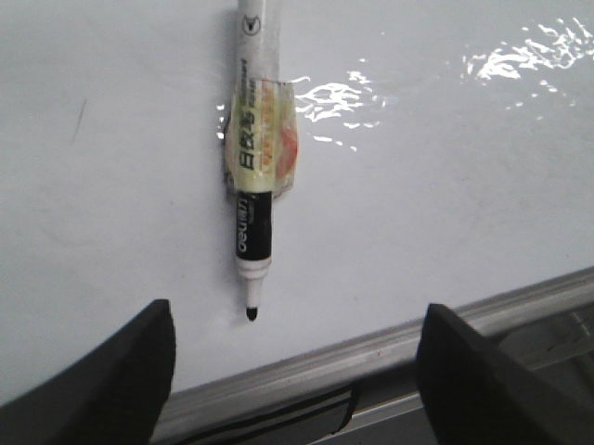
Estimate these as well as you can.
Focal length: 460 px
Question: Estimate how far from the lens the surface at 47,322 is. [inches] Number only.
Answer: 7.4

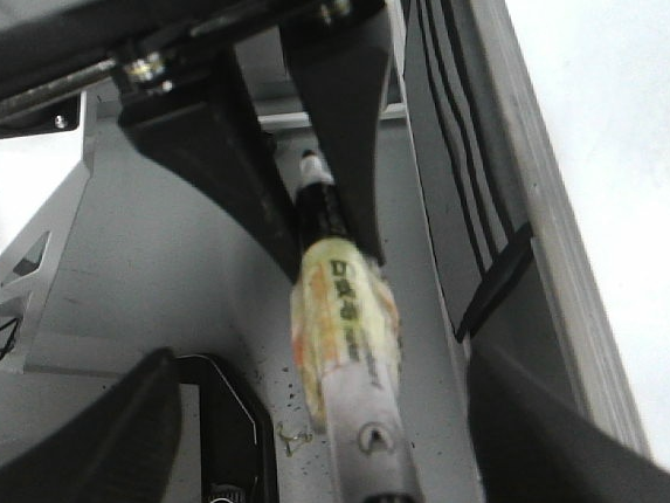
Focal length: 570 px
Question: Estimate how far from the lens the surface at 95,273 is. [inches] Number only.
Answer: 44.8

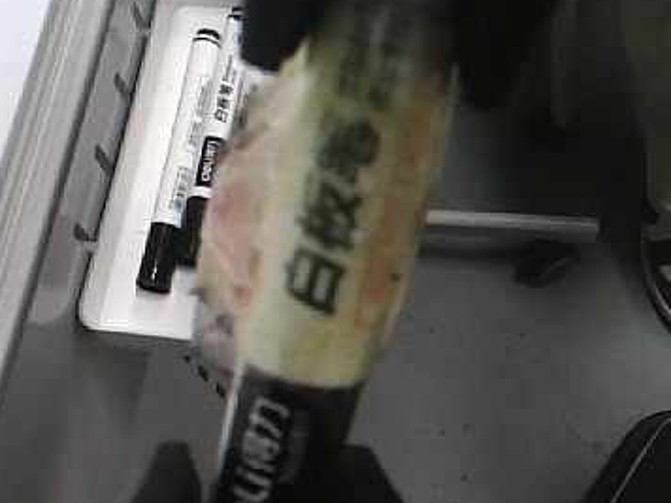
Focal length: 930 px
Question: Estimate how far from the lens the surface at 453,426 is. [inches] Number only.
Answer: 42.1

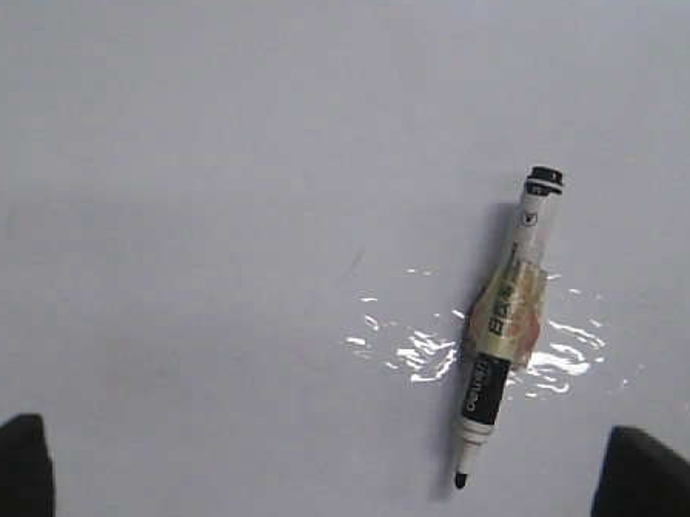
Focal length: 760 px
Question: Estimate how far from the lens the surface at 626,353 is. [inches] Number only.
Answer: 13.3

